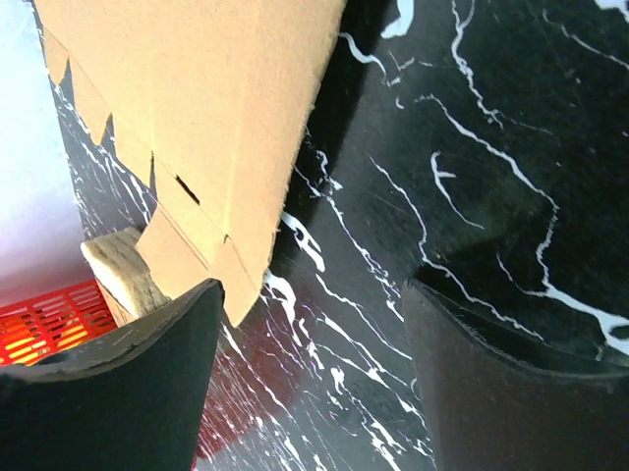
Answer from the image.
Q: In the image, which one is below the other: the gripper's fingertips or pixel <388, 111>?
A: the gripper's fingertips
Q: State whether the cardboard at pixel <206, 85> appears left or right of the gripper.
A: left
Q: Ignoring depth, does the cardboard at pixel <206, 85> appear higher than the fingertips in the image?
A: yes
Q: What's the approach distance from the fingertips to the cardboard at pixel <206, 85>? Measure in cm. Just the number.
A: 10.1
